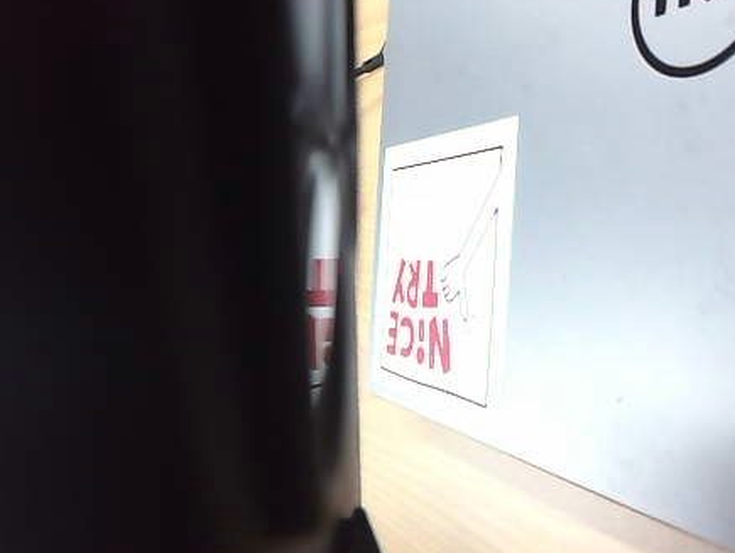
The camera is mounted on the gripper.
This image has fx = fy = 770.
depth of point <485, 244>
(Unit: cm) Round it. 23
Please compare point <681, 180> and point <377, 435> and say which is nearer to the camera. point <681, 180>
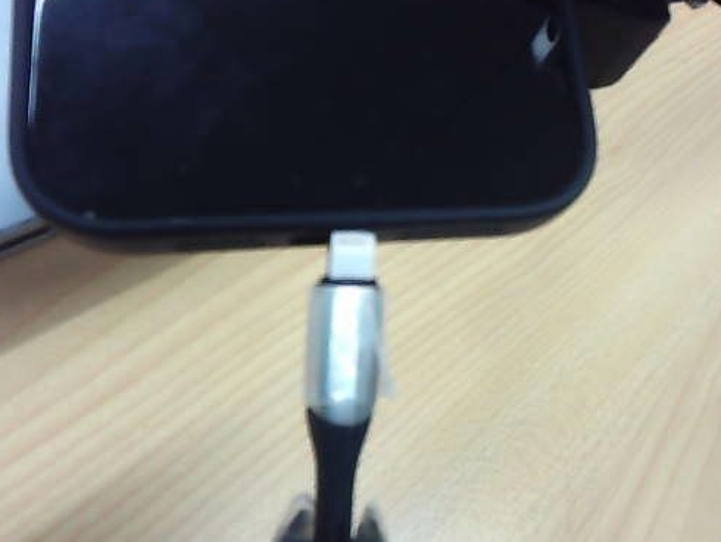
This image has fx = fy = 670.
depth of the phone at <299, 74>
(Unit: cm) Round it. 9
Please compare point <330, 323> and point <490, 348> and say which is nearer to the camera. point <330, 323>
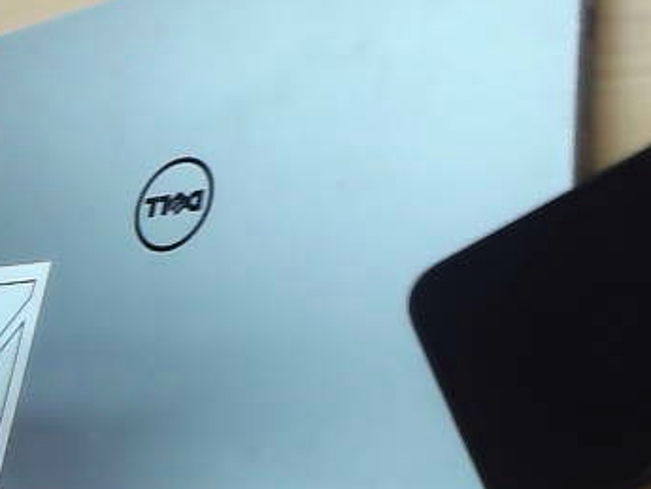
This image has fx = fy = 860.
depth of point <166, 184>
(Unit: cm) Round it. 35
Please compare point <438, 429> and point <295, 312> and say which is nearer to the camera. point <438, 429>
